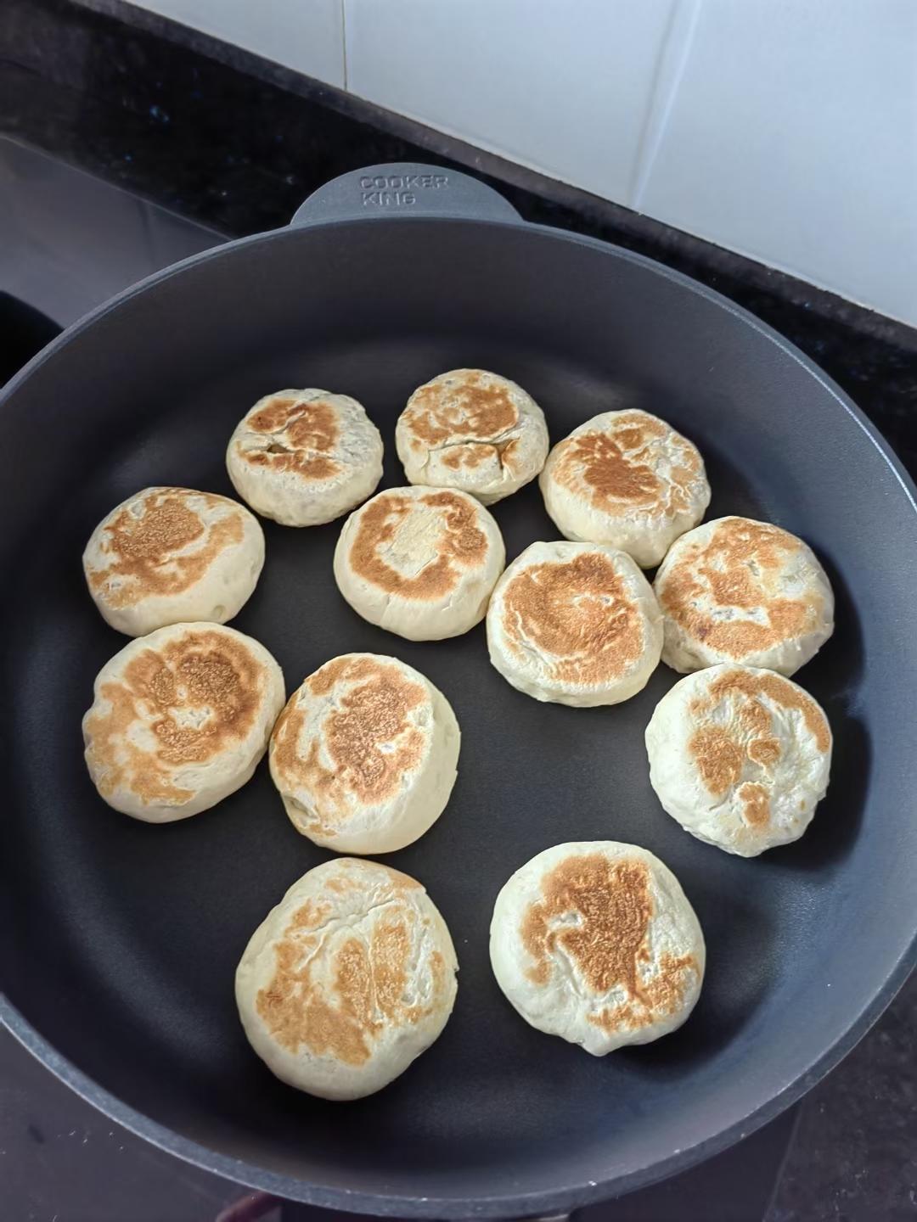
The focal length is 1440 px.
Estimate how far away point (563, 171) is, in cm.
62.1
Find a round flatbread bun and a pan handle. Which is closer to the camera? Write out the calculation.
Round flatbread bun: at (346, 979), depth ≈ 49.9 cm
Pan handle: at (402, 196), depth ≈ 59.0 cm
Comparison: 49.9 < 59.0
Closer: round flatbread bun
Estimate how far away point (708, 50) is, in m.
0.547
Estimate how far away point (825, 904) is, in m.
0.536
